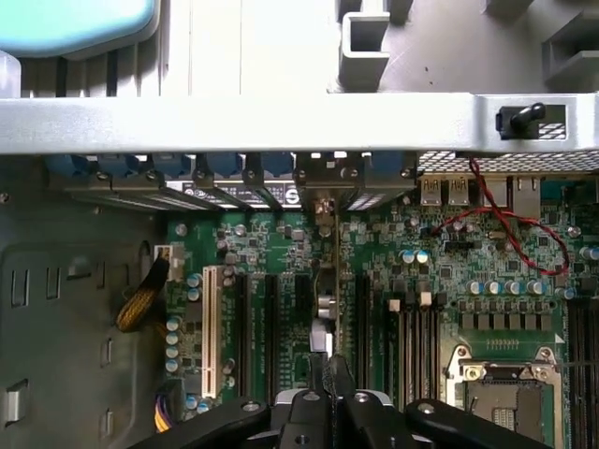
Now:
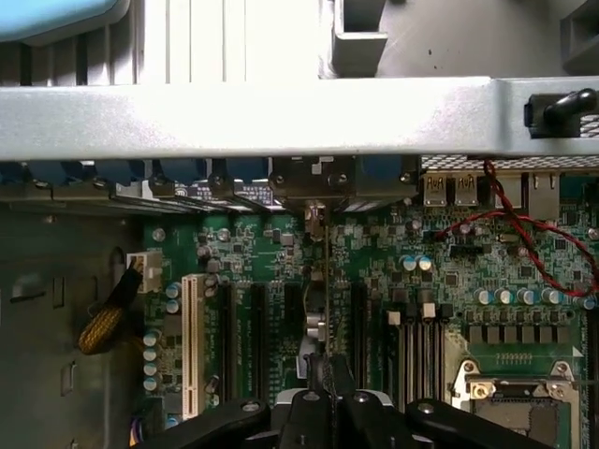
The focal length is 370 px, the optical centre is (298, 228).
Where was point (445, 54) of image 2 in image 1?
[440, 71]
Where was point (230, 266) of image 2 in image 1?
[246, 258]
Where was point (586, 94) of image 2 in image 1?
[538, 107]
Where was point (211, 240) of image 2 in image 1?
[229, 235]
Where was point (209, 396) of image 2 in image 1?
[225, 377]
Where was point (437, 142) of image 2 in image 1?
[429, 142]
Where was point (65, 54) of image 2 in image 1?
[97, 68]
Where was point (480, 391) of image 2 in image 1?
[472, 373]
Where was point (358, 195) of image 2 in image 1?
[367, 187]
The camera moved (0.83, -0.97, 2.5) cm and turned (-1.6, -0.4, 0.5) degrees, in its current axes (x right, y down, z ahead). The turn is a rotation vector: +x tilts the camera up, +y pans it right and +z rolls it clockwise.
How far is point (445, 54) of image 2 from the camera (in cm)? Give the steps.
In image 1: (440, 71)
Lens distortion: small
With the camera's turn undone = (440, 71) rotated by (1.6, 0.4, -0.5) degrees = (443, 57)
Disparity in y = 57 − 54 = 3 px, too small to triangulate
Estimated depth ≈ 24.3 cm
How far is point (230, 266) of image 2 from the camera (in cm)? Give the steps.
In image 1: (246, 258)
Lens distortion: small
With the camera's turn undone = (246, 258) rotated by (1.6, 0.4, -0.5) degrees = (249, 248)
Disparity in x = 249 − 230 = 19 px
Pixels from centre = 249 − 298 = -49 px
Depth = (focal length × move right − pixels from centre × move ahead) / disparity = (370 × 0.83 − (-49) × 2.5) / 19 = (307.1 − (-122.5)) / 19 = 429.6 / 19 = 22.6 cm
